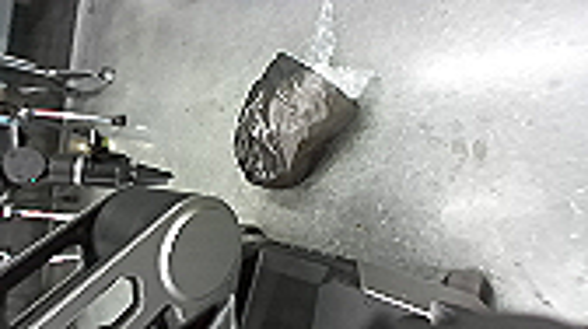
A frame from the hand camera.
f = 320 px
Query: Not the length, the width: how wide is the black trash bag? I need it in centimetres.
Result: 23.0 cm
